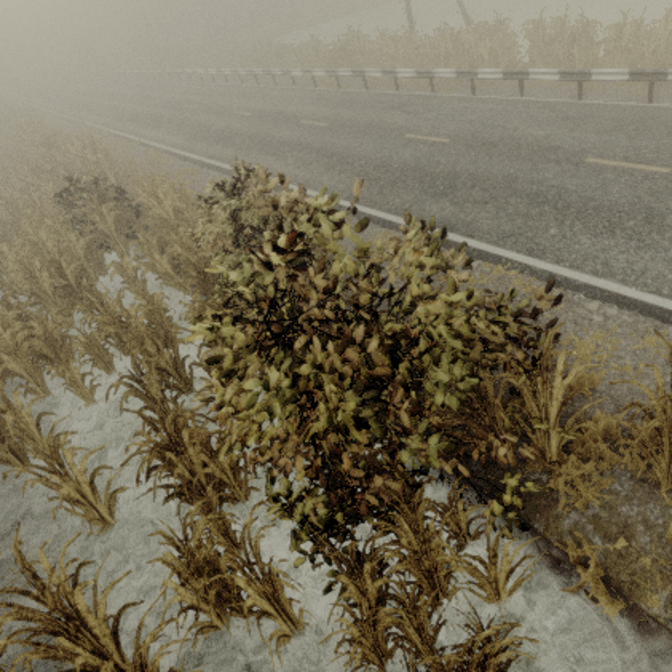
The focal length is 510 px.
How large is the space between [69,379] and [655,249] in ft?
32.9

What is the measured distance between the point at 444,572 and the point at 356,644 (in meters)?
1.06

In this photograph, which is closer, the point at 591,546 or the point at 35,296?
the point at 591,546

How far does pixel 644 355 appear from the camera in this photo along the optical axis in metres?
6.47

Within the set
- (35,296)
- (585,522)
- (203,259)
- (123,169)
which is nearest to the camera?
(585,522)

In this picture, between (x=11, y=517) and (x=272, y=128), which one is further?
(x=272, y=128)

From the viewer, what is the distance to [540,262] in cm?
834

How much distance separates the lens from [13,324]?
33.8ft

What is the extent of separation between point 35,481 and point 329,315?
15.7 ft

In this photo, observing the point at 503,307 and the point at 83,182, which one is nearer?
the point at 503,307

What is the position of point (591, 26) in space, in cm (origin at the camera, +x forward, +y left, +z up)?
(1592, -875, 1062)

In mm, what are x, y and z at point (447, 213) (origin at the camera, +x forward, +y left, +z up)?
(10495, -2402, 2638)

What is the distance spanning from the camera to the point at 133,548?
23.6ft

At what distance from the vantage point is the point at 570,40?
49.3 feet

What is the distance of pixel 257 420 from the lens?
4.75 m

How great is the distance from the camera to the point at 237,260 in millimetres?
8870

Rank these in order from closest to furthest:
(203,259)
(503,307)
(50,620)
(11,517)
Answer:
1. (503,307)
2. (50,620)
3. (11,517)
4. (203,259)

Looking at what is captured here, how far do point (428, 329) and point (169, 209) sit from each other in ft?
33.3

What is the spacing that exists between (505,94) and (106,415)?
48.6ft

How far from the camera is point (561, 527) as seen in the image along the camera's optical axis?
17.6 ft

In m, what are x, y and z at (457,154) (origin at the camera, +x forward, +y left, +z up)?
(12.54, -3.14, 4.70)
